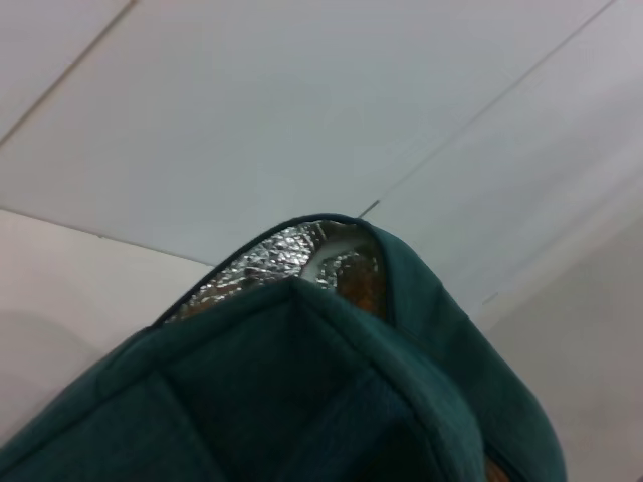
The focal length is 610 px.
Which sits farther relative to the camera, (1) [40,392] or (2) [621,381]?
(2) [621,381]

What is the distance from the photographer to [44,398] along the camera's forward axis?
1.018ft

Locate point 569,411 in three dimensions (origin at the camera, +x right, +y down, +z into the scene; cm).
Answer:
(67.4, 44.5, 164.2)

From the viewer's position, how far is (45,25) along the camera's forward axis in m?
0.303

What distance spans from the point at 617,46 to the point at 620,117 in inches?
8.66

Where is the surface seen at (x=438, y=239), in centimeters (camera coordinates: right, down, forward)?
(17.5, -0.7, 87.1)

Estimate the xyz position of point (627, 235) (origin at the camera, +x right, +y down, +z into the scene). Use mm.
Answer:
(839, -24, 1662)

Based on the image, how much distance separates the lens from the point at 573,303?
168.3 cm

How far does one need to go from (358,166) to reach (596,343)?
132.2 cm

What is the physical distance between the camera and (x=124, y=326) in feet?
1.331

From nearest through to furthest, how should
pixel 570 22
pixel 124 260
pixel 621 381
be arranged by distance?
pixel 124 260 < pixel 570 22 < pixel 621 381

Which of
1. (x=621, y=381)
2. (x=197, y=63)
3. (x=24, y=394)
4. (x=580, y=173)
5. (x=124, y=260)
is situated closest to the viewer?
(x=24, y=394)

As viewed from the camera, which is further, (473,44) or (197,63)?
(473,44)

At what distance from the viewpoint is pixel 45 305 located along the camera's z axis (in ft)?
1.175

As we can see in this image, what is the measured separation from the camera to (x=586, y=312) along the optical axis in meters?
1.667

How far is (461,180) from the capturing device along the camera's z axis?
745mm

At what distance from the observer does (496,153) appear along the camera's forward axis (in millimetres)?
736

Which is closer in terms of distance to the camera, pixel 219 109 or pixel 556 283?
pixel 219 109

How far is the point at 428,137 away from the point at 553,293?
1246 millimetres

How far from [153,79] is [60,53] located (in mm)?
58

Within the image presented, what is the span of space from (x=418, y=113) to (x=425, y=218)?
9.35 inches

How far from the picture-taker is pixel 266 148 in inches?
18.82

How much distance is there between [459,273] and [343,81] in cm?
68.0
